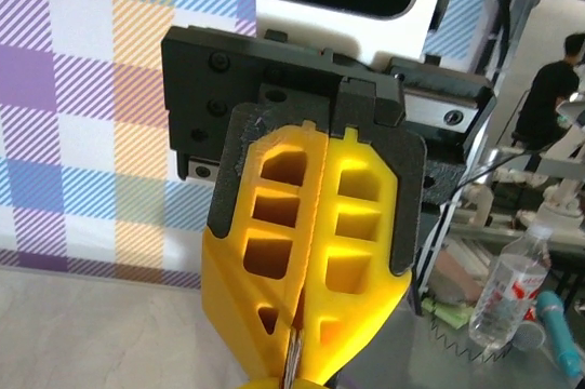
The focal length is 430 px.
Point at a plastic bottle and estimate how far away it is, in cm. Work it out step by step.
Location: (520, 266)
Edge pixels: (481, 346), (542, 224)
Apparent span = √((542 - 481)² + (346 - 224)²) = 136 px
True span ≈ 22.5 cm
Distance from the camera = focal length × true span / apparent span = 430 × 22.5 / 136 = 71.1 cm
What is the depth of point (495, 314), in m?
0.69
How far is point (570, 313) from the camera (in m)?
2.52
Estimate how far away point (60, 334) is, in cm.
58.9
